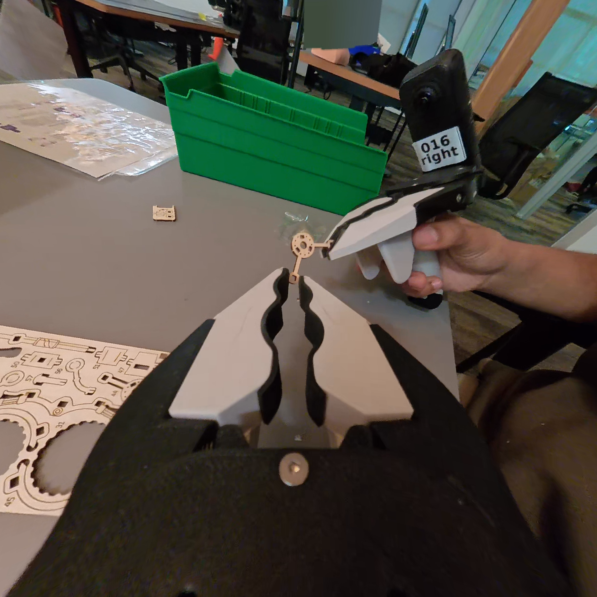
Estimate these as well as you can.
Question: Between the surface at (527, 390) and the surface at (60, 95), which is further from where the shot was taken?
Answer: The surface at (60, 95)

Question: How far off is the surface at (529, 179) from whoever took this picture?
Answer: 125.2 inches

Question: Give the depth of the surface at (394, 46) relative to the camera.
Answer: 186.5 inches

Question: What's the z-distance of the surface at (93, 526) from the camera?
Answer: 1.8 inches

